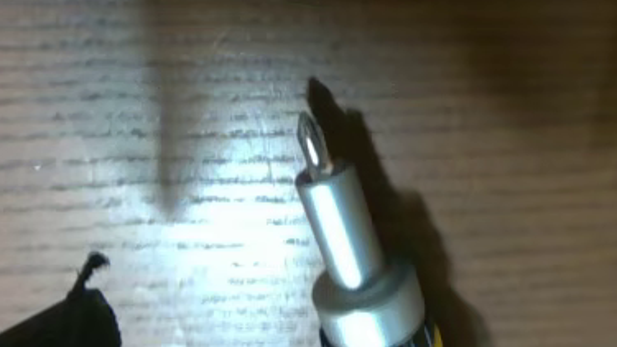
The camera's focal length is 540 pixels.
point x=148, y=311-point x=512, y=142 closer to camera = point x=512, y=142
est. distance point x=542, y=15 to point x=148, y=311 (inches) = 4
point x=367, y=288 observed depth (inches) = 4
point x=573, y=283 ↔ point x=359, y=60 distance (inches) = 3
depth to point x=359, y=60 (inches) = 4
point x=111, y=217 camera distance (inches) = 5
